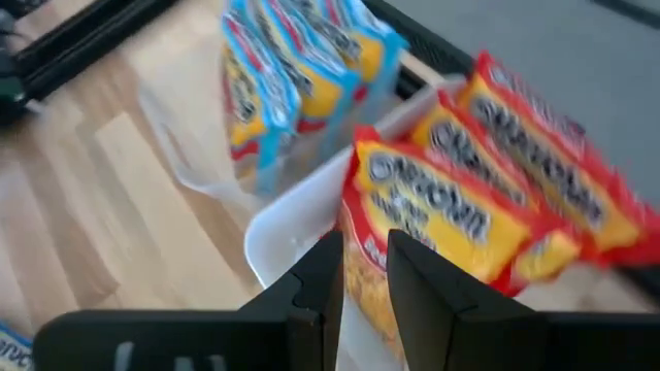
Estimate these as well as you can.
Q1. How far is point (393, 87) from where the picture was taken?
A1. 32.5 cm.

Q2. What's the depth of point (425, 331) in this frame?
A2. 7.9 cm.

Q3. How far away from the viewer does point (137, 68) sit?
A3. 40.9 cm.

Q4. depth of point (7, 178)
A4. 37.3 cm.

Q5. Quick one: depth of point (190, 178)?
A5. 33.5 cm.

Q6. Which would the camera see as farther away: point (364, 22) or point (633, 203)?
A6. Point (364, 22).

